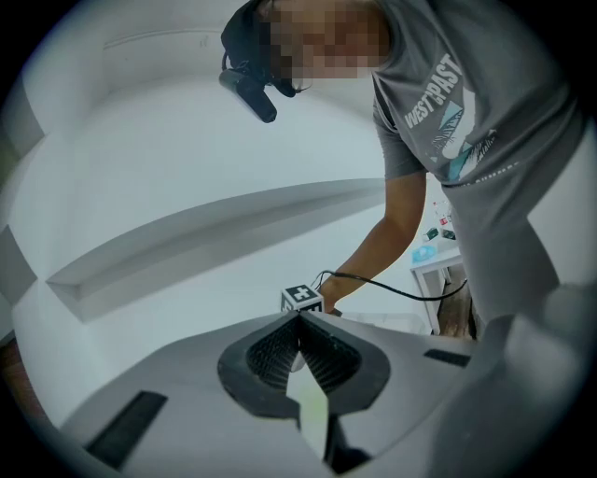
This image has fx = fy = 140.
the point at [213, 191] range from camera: 38.2 centimetres
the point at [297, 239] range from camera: 63.7 centimetres
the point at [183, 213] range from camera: 33.7 centimetres
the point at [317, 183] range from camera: 61.5 centimetres
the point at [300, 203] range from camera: 70.7 centimetres
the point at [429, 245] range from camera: 96.3 centimetres
